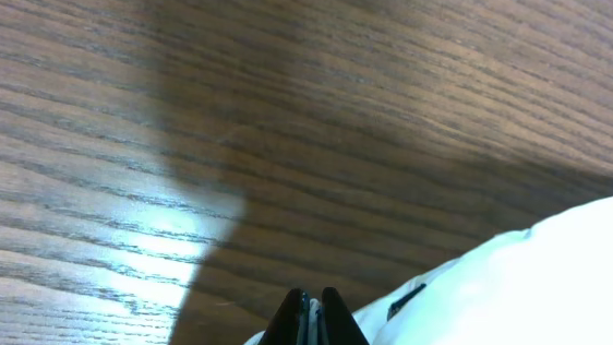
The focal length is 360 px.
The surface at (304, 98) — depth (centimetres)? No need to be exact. ~14 centimetres.
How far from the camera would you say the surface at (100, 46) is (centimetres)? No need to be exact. ~12 centimetres.
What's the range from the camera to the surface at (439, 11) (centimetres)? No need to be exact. ~14 centimetres.
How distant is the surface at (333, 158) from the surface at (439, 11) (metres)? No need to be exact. ~0.07 metres.
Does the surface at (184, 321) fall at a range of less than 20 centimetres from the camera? Yes.
